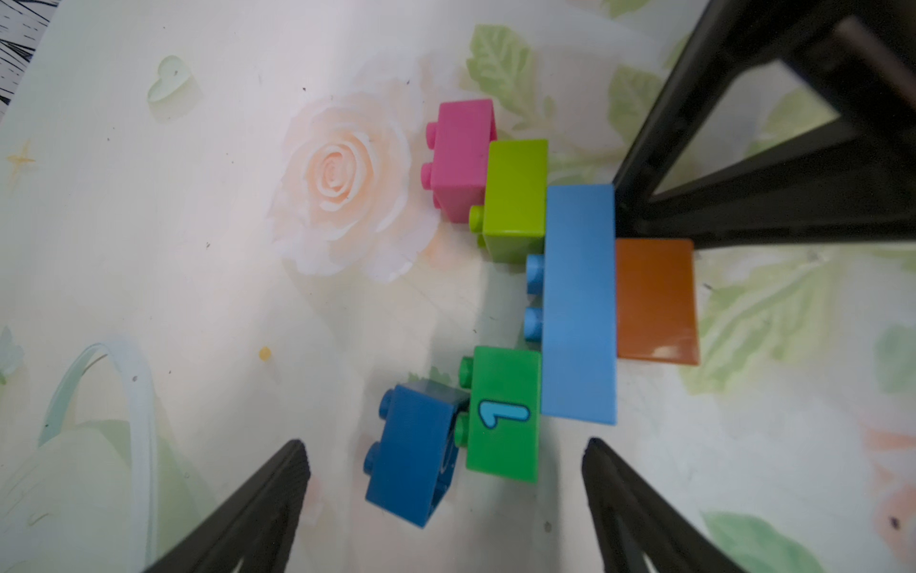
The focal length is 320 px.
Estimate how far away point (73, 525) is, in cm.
15.5
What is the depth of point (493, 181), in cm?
10.8
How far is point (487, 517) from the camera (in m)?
0.114
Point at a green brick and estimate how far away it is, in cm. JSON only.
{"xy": [501, 375], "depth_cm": 9.4}
